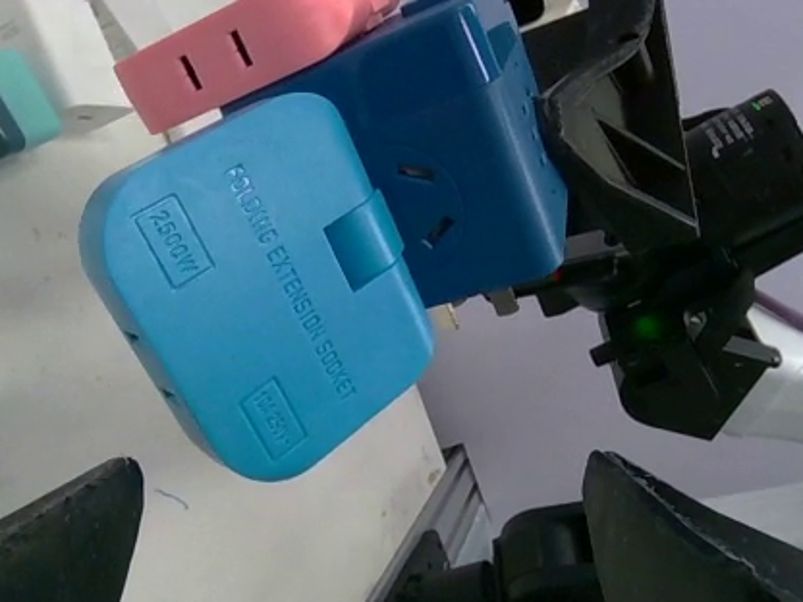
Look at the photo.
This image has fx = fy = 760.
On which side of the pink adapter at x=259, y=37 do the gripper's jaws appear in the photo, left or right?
Right.
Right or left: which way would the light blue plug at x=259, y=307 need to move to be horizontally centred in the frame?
Right.
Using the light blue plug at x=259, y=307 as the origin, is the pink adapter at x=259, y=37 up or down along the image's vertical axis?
Up.
